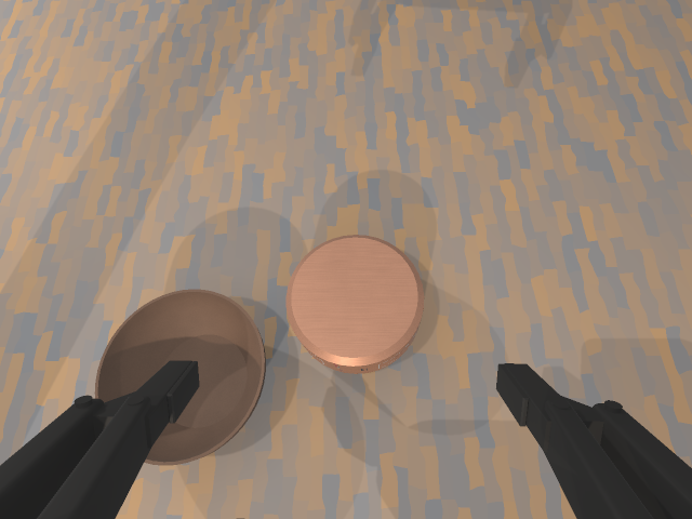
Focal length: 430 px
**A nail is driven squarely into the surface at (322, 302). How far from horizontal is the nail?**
~90°

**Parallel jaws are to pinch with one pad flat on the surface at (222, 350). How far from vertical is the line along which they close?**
~0°

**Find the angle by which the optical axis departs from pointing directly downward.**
~24°

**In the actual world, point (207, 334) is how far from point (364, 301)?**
~4.5 inches

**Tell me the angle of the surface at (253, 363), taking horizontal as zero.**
~52°

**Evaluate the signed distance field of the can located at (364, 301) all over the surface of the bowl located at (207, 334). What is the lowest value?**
~0.7 inches

